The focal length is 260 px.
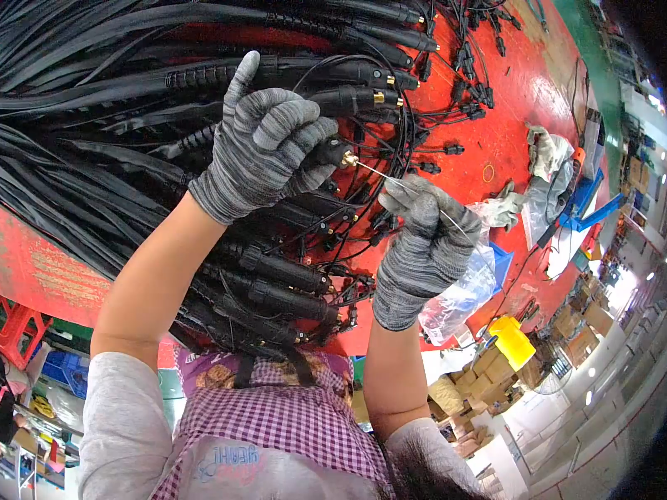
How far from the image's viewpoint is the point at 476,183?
44.1cm

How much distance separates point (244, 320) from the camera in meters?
0.293

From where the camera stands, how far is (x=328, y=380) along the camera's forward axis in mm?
424

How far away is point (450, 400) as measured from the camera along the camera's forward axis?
8.030ft

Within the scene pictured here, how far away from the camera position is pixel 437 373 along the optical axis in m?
1.304

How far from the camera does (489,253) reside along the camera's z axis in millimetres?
413

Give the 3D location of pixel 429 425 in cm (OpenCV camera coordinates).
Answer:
(12.8, 21.6, 24.8)

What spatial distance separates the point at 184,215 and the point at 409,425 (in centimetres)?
34.5

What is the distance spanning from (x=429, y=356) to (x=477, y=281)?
3.339 feet

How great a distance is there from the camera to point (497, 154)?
425 millimetres

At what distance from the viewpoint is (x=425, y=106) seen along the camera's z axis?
32.8cm

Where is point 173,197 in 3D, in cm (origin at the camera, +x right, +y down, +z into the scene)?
(-17.5, -6.0, 23.8)

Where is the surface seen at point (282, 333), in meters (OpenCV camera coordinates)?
(-0.066, 0.109, 0.320)

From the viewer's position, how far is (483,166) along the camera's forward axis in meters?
0.426
